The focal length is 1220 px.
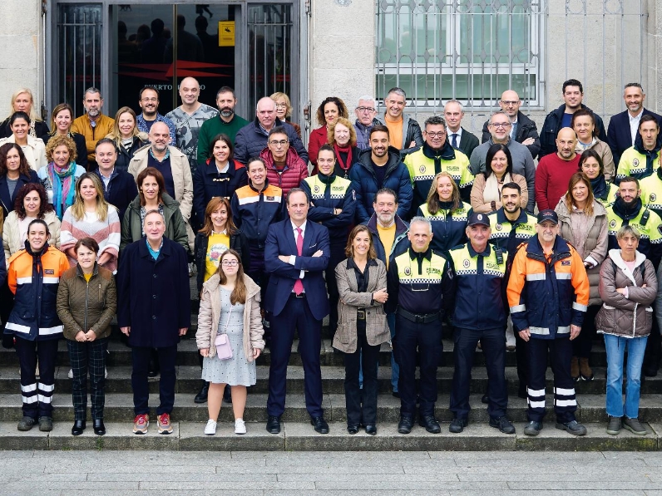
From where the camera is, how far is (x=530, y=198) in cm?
1184

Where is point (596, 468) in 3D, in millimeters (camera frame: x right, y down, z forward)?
(2151, 1793, 10050)

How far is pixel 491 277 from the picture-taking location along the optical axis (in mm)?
10383

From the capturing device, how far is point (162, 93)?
15160 millimetres

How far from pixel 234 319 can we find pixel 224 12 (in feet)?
20.0

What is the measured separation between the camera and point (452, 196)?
10806 millimetres

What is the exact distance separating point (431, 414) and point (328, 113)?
3199mm

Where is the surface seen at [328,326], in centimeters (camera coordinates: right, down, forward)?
(-2, 75, 1181)

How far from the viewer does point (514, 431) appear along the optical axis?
10.5 m

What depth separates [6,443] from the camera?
10.1m

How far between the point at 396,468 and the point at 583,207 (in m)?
2.91

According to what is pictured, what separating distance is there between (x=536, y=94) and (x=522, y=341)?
498 centimetres

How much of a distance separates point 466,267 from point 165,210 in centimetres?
267

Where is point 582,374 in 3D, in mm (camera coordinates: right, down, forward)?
(2296, 1156, 11325)

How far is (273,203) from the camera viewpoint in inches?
429

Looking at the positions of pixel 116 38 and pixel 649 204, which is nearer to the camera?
pixel 649 204

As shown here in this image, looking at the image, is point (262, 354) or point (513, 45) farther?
point (513, 45)

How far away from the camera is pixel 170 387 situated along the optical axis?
34.0ft

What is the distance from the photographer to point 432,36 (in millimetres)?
14828

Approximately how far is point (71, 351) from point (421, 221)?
10.3 feet
